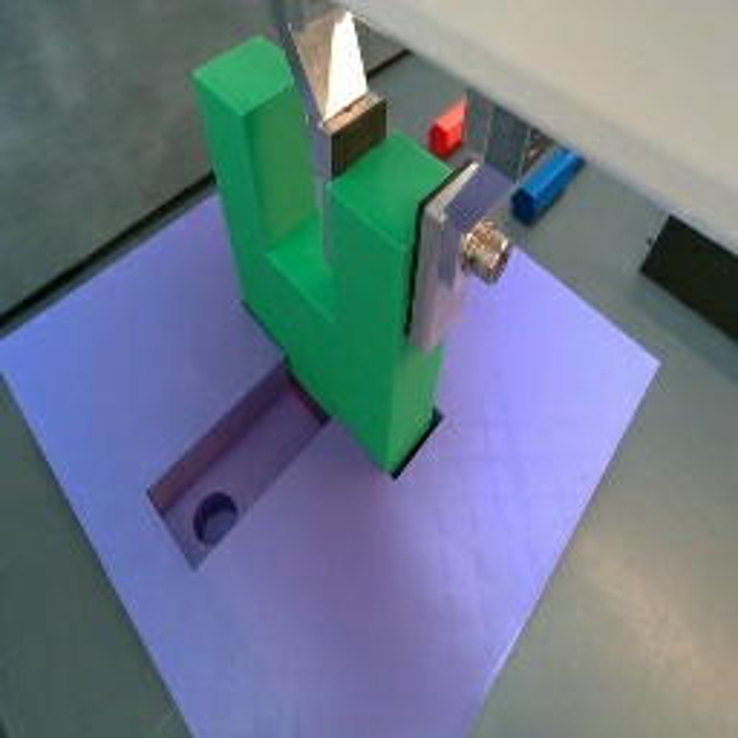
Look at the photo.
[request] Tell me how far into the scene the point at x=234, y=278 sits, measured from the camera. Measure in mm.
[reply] 236 mm
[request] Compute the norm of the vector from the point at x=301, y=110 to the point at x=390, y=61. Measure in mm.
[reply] 332 mm
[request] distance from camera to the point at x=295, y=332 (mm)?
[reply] 200 mm
